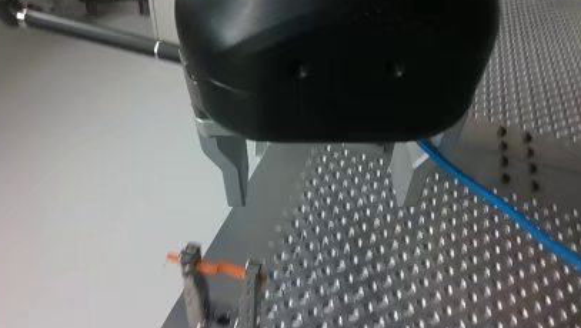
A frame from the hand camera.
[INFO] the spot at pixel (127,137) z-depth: 1.6 metres
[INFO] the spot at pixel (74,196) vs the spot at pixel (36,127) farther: The spot at pixel (36,127)
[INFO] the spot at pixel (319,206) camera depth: 0.4 metres
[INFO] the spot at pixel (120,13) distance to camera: 2.2 metres
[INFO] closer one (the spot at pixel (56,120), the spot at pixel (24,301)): The spot at pixel (24,301)
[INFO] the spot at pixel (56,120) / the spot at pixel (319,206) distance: 1.5 metres
